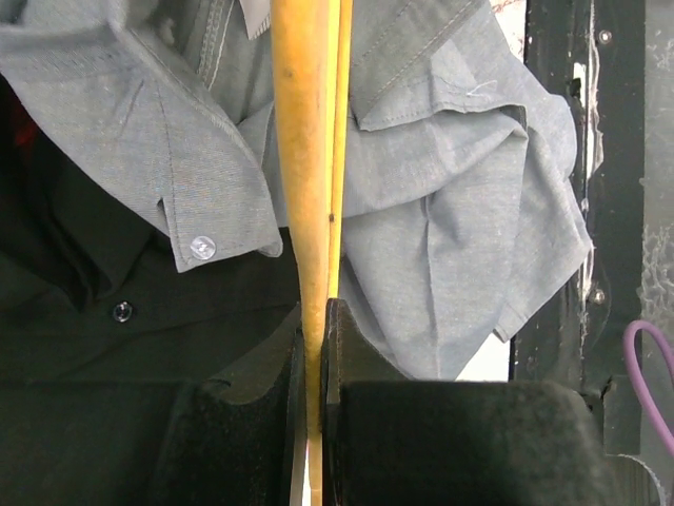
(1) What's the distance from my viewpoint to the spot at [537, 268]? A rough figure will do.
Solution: 331 millimetres
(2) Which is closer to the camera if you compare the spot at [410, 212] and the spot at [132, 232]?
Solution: the spot at [132, 232]
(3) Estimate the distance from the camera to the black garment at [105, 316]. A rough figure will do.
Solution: 260 millimetres
